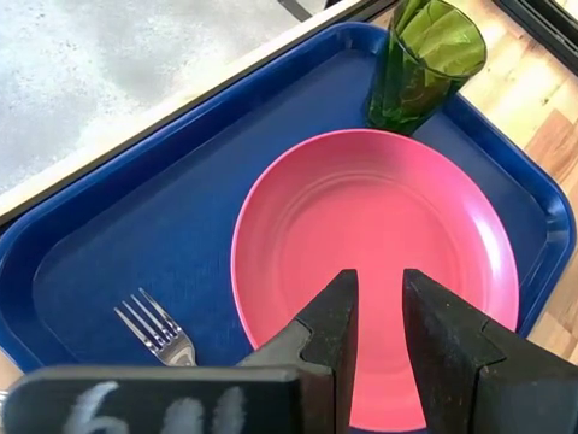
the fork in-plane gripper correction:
Left 13.9 cm / down 13.0 cm
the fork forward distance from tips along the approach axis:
13.8 cm
